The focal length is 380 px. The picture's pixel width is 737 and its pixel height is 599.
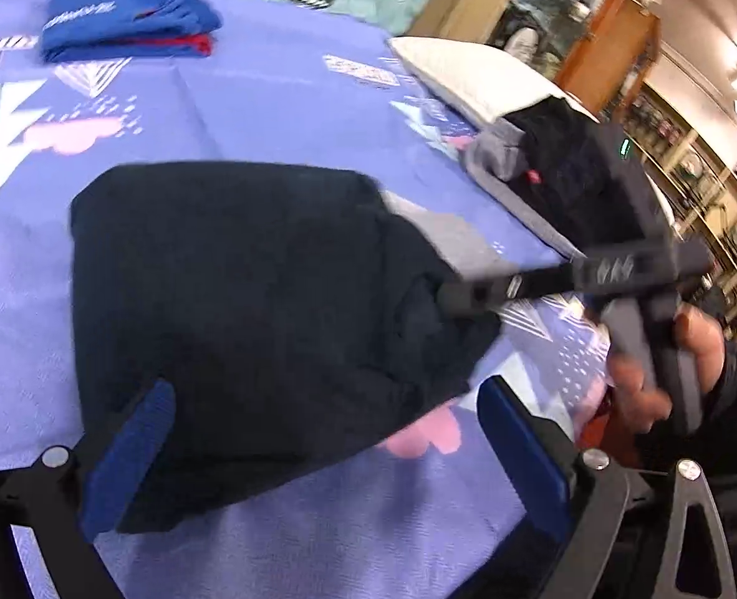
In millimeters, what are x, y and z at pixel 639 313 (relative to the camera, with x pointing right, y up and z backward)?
(179, -12, -206)

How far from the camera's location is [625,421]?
0.715 ft

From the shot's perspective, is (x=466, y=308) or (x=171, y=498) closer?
(x=171, y=498)

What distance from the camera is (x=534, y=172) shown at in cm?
51.9

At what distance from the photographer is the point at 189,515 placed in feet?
0.387

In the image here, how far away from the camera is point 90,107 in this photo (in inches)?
9.60

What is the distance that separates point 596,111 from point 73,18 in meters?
2.916

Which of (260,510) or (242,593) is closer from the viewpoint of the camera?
(242,593)

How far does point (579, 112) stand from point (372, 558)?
0.699 meters

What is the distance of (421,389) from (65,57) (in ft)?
1.420

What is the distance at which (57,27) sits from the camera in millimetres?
217

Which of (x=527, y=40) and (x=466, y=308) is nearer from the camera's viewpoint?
(x=466, y=308)

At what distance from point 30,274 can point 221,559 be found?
18.1cm

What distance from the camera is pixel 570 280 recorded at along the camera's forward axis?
0.161 metres

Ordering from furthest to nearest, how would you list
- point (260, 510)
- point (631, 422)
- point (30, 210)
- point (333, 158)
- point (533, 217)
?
point (533, 217) > point (333, 158) > point (631, 422) > point (30, 210) > point (260, 510)

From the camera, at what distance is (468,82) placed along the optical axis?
66.4 centimetres

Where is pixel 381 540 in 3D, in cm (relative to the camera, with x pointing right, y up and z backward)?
(0.9, -11.1, -15.2)

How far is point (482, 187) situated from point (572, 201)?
0.457 ft

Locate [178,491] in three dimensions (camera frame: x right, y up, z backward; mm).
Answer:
(-65, -70, -112)

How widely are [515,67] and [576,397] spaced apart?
0.772 metres

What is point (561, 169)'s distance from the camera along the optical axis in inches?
19.90

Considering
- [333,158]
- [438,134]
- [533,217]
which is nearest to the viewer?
[333,158]

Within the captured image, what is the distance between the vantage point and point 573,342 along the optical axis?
330mm
